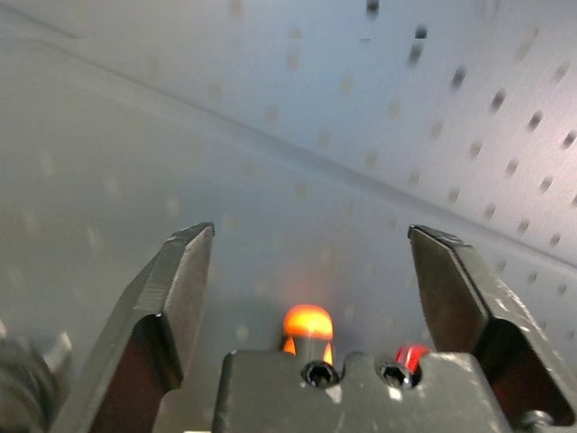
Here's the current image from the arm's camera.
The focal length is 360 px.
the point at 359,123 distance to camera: 156 millimeters
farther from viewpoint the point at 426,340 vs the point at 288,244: the point at 426,340
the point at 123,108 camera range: 135 millimeters
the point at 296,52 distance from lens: 143 millimeters
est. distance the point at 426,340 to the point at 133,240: 159 millimeters
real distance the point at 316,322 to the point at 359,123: 91 millimeters
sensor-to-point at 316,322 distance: 162 millimeters
